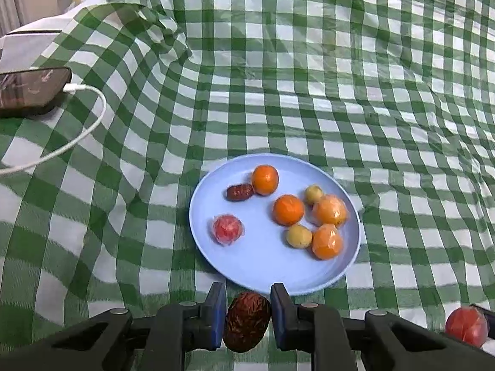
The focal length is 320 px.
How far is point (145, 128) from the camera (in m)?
0.392
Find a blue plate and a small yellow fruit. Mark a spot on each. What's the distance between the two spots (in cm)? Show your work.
Blue plate: pixel (260, 260), depth ≈ 33.8 cm
Small yellow fruit: pixel (300, 237), depth ≈ 34.2 cm
Difference in the image plane ≈ 5.0 cm
Depth difference = 34.2 - 33.8 = 0.4 cm
Straight-line distance = √(difference in the image plane² + depth difference²) = √(5.0² + 0.4²) = 5.0 cm
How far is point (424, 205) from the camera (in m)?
0.415
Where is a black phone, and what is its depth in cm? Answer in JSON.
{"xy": [20, 94], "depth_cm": 22.9}
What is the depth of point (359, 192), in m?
0.417
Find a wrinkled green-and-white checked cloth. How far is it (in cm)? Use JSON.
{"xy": [401, 62], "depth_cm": 56.2}
